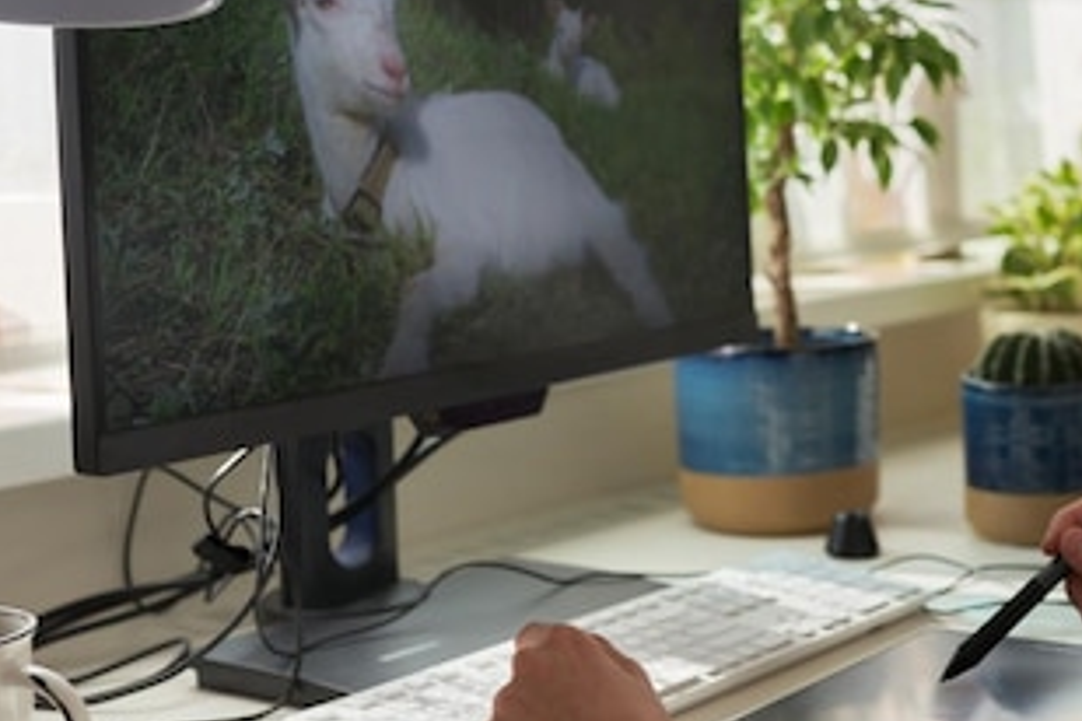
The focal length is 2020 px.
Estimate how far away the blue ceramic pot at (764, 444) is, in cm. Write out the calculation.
Opposite edges: (806, 330), (806, 535)
True size ≈ 15.9 cm
Size in the image = 535 - 330 = 205 px
Distance from the camera = focal length · true size / size in the image = 2020 · 15.9 / 205 = 156.7 cm
